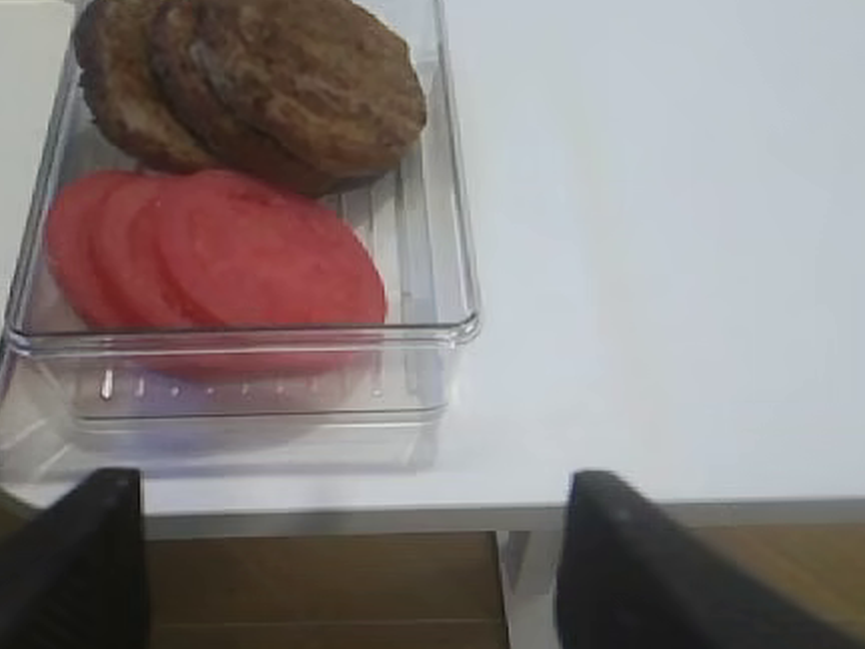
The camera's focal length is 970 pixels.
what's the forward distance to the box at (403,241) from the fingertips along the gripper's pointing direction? 0.239 m.
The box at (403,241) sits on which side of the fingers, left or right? Right.
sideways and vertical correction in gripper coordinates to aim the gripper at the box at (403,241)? Right: 0.018 m; down: 0.029 m.
